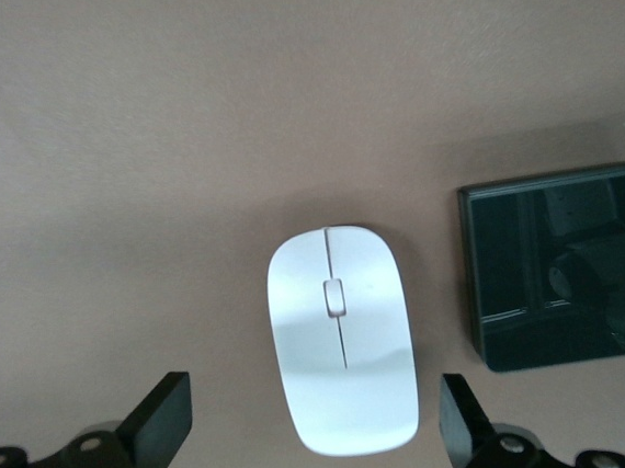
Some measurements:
Q1. What's the forward offset of the mouse at [337, 308] from the fingertips along the tool axis?
A1. 1.0 centimeters

Q2. which direction should the robot hand go, and how much, to face the mouse at [337, 308] straight on
A2. 0.8 centimeters to the right / 3.3 centimeters up

